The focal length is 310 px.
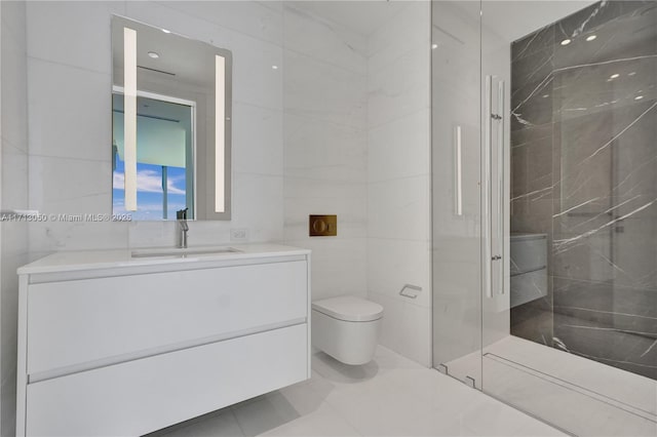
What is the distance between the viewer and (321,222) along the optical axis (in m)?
2.31

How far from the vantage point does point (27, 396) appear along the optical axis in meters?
1.00

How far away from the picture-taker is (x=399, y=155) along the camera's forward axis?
7.38 feet

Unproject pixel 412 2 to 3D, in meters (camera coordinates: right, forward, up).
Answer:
(0.58, 2.12, 1.49)

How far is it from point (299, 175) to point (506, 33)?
1488 mm

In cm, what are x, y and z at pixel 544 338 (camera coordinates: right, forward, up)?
(113, 160, -62)

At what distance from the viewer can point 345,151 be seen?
8.02 ft

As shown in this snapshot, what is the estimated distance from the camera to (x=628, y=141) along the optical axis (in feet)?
4.40

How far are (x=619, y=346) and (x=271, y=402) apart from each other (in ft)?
5.53

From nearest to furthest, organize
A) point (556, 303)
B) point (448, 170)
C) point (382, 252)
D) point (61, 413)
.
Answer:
point (61, 413)
point (556, 303)
point (448, 170)
point (382, 252)

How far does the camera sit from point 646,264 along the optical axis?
1.31 meters

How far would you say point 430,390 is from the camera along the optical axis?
5.79 feet

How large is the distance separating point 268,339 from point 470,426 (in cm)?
103

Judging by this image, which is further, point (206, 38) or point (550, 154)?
point (206, 38)

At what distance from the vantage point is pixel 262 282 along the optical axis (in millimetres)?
1452

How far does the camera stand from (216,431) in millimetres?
1438

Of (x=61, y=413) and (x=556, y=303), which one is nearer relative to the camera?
(x=61, y=413)

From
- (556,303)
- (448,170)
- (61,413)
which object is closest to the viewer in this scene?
(61,413)

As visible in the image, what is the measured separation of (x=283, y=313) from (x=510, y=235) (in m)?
1.29

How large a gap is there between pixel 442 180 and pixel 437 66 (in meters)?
0.74

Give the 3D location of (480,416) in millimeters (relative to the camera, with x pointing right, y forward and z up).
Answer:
(749, 1514, -976)

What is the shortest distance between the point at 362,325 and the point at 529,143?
4.46ft
